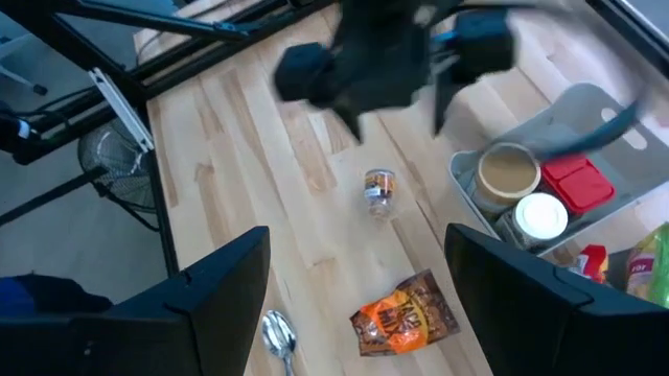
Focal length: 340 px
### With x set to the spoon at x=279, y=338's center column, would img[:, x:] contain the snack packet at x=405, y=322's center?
yes

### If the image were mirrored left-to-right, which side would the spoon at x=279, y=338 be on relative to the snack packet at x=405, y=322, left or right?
right

